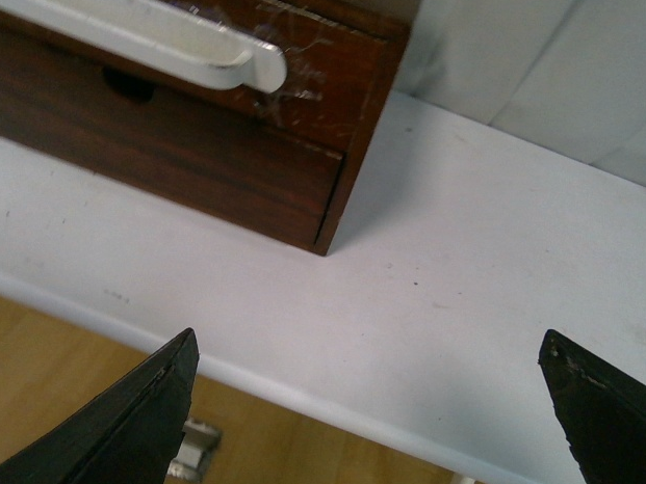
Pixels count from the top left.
What's the distance to the point at 380,412 from the camera position, in centimetres? Tell me briefly. It's roughly 29.6cm from the lens.
which one is more distant the point at 598,35 or the point at 216,65
Tell me briefly. The farther one is the point at 598,35.
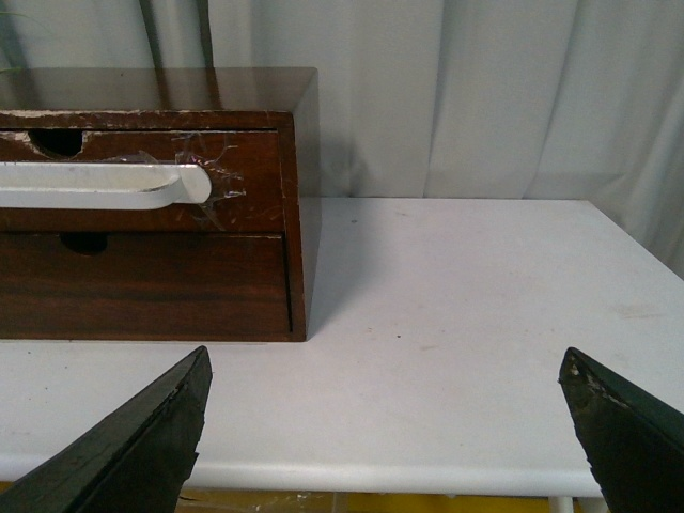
What's the distance to the point at 362,450 from the camera position, in centimetres? Tell me briefly. It's roughly 30.3cm from the lens.
which one is more distant the point at 236,336 or the point at 119,65
Tell me briefly. The farther one is the point at 119,65.
